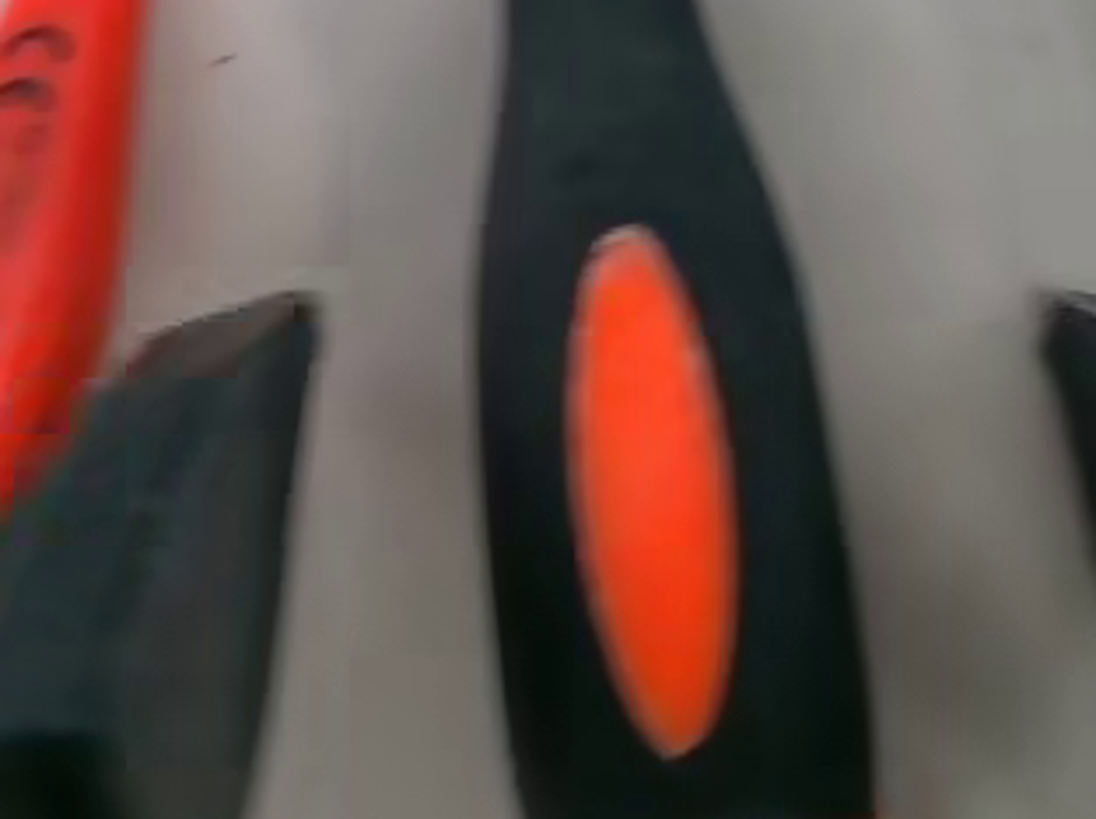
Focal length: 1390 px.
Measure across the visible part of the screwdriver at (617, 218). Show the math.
True size ≈ 2.0 cm
Edge pixels: (484, 237), (768, 197)
Apparent size = sqrt((768 - 484)^2 + (237 - 197)^2) = 287 px
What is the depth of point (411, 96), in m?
0.116
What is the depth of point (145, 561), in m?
0.068
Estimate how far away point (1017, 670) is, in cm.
9.7
